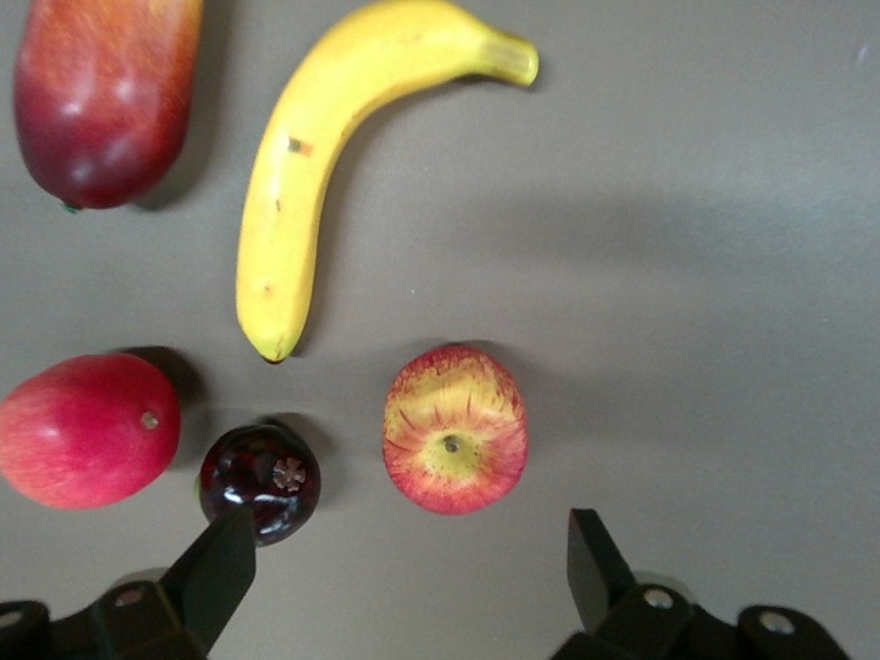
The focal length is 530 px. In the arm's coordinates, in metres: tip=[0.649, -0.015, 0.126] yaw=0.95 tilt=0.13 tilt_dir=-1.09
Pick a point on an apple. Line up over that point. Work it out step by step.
Apple: pixel (457, 429)
Where the gripper would land: (429, 448)
Gap right in the image ≈ 0.012 m
Gap up in the image ≈ 0.009 m
Image right, in the arm's axes = (cos(yaw), sin(yaw)) = (cos(0.95), sin(0.95)) = (0.582, 0.813)
Image up, in the arm's axes = (-sin(yaw), cos(yaw)) = (-0.813, 0.582)
Move = gap right · image right + gap up · image up = 0.012 · (0.582, 0.813) + 0.009 · (-0.813, 0.582) = (0.000, 0.015) m
New position = tip + move = (0.649, -0.015) + (0.000, 0.015) = (0.649, 0.000) m
Distance to move = √(0.000² + 0.015²) = 0.015 m
Already lined up (within 0.02 m)? 0.015 < 0.02, so yes
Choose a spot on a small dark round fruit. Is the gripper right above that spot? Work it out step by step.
Small dark round fruit: pixel (260, 479)
Where the gripper would land: (429, 448)
Gap right in the image ≈ -0.082 m
Gap up in the image ≈ -0.022 m
Image right, in the arm's axes = (cos(yaw), sin(yaw)) = (cos(0.95), sin(0.95)) = (0.582, 0.813)
Image up, in the arm's axes = (-sin(yaw), cos(yaw)) = (-0.813, 0.582)
Move = gap right · image right + gap up · image up = -0.082 · (0.582, 0.813) + (-0.022) · (-0.813, 0.582) = (-0.030, -0.079) m
New position = tip + move = (0.649, -0.015) + (-0.030, -0.079) = (0.619, -0.094) m
Distance to move = √((-0.030)² + (-0.079)²) = 0.085 m
Lined up (within 0.02 m)? 0.085 ≥ 0.02, so no
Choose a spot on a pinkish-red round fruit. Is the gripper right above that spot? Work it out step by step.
Pinkish-red round fruit: pixel (87, 429)
Where the gripper would land: (429, 448)
Gap right in the image ≈ -0.153 m
Gap up in the image ≈ 0.009 m
Image right, in the arm's axes = (cos(yaw), sin(yaw)) = (cos(0.95), sin(0.95)) = (0.582, 0.813)
Image up, in the arm's axes = (-sin(yaw), cos(yaw)) = (-0.813, 0.582)
Move = gap right · image right + gap up · image up = -0.153 · (0.582, 0.813) + 0.009 · (-0.813, 0.582) = (-0.096, -0.119) m
New position = tip + move = (0.649, -0.015) + (-0.096, -0.119) = (0.553, -0.134) m
Distance to move = √((-0.096)² + (-0.119)²) = 0.153 m
Lined up (within 0.02 m)? 0.153 ≥ 0.02, so no
